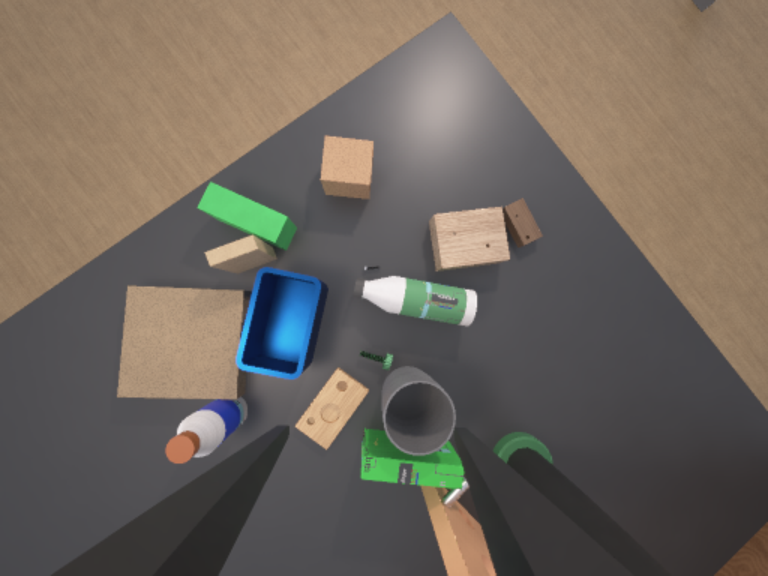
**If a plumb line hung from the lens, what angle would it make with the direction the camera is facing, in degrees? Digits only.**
5

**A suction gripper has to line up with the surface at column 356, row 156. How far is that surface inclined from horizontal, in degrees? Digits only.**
0

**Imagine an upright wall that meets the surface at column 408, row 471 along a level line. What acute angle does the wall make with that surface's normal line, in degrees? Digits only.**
0

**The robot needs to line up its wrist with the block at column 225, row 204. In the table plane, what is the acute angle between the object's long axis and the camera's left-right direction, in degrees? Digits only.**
24

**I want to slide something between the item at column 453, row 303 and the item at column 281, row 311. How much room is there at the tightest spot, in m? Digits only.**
0.042

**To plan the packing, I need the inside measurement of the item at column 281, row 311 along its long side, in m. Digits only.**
0.122

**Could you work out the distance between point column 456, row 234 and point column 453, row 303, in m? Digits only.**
0.106

